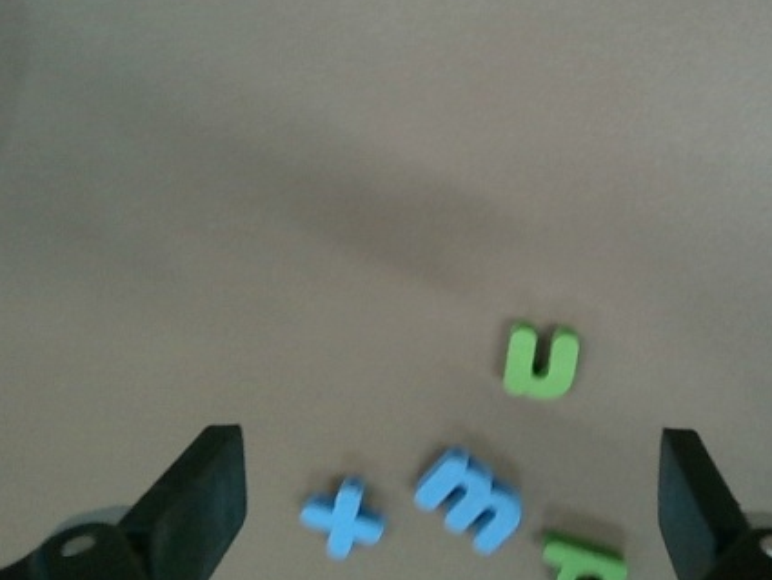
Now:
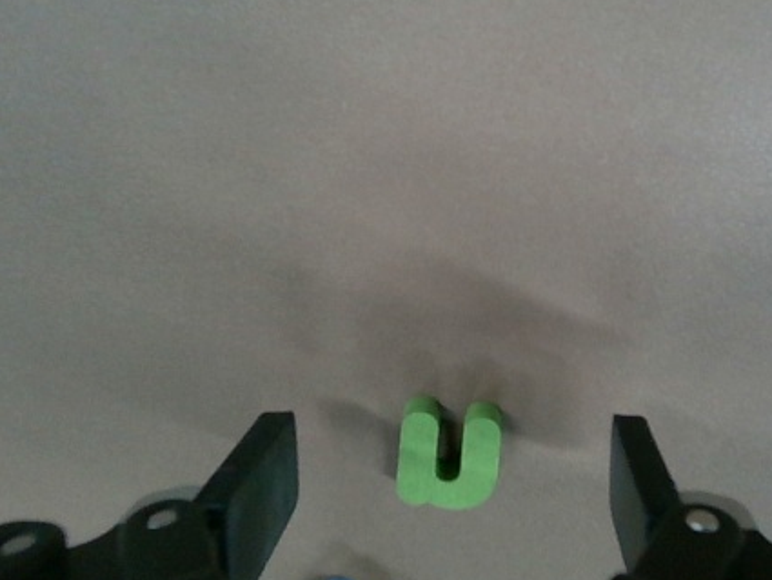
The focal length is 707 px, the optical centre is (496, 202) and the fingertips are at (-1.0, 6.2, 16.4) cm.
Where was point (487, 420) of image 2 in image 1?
[570, 338]
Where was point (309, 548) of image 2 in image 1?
[435, 424]
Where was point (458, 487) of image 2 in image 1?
[546, 384]
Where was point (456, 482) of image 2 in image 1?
[545, 380]
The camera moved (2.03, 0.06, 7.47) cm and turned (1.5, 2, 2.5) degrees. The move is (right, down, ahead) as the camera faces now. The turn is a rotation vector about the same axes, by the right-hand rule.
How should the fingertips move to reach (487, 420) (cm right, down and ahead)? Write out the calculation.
Same point in image 1: (570, 338)
Lens distortion: small
Corrected for the turn = (570, 338) rotated by (-1.5, -2, -2.5) degrees = (552, 354)
Parallax in y = 354 - 420 = -66 px
Pixels from centre = 354 - 202 = 152 px
Depth = (focal length * move down - pixels from centre * move ahead) / parallax = (707 * 0.06 - 152 * 7.47) / (-66) = (42.42 - 1135.44) / (-66) = -1093.02 / (-66) = 16.6 cm
Right of the camera = (x - centre x) * depth / focal length = (487 - 496) * 16.6 / 707 = -0.2 cm
Down from the camera = (y - centre y) * depth / focal length = (420 - 202) * 16.6 / 707 = 5.1 cm
From the fingertips = (right, down, depth) - fingertips = (-0.2, 5.1, 16.6) - (-1.0, 6.2, 16.4) = (0.8, -1.1, 0.2) cm
Between the fingers? yes
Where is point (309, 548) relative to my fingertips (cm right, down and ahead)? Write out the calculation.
Same point in image 1: (435, 424)
Lens distortion: small
Corrected for the turn = (435, 424) rotated by (-1.5, -2, -2.5) degrees = (420, 448)
Parallax in x = 420 - 309 = 111 px
Pixels from centre = 420 - 496 = -76 px
Depth = (focal length * move right - pixels from centre * move ahead) / parallax = (707 * 2.03 - (-76) * 7.47) / 111 = (1435.21 - (-567.72)) / 111 = 2002.93 / 111 = 18.0 cm
Right of the camera = (x - centre x) * depth / focal length = (309 - 496) * 18.0 / 707 = -4.8 cm
Down from the camera = (y - centre y) * depth / focal length = (548 - 202) * 18.0 / 707 = 8.8 cm
From the fingertips = (right, down, depth) - fingertips = (-4.8, 8.8, 18.0) - (-1.0, 6.2, 16.4) = (-3.8, 2.6, 1.6) cm
Between the fingers? no
